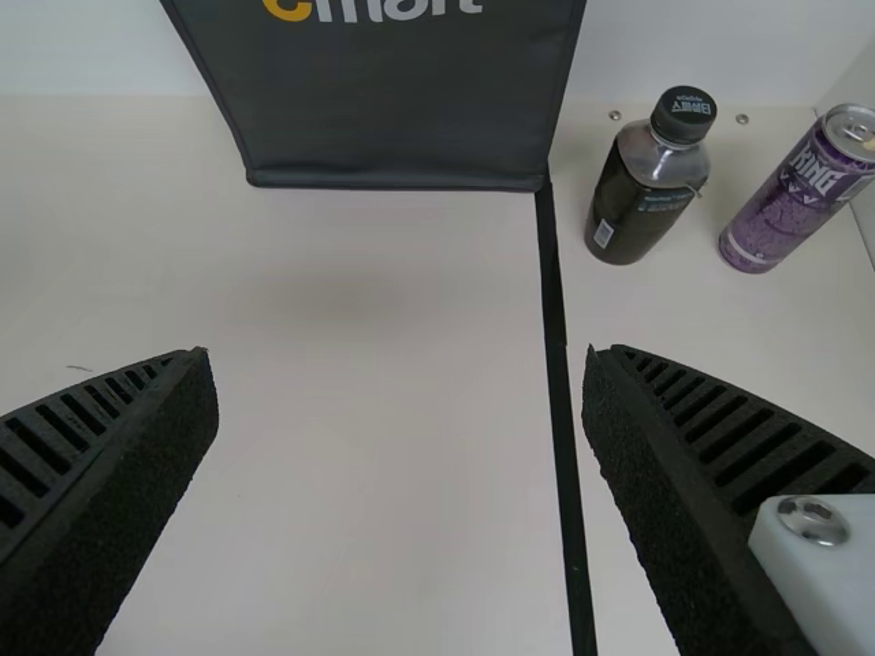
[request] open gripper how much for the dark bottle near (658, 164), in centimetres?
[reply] 7.4
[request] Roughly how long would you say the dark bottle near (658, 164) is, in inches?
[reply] 6.4
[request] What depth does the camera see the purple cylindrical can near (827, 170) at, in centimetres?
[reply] 38.1
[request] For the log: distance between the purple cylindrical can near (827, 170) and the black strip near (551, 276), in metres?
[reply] 0.222
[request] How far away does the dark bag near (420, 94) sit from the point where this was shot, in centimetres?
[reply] 44.5
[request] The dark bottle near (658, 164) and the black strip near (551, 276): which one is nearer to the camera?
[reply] dark bottle
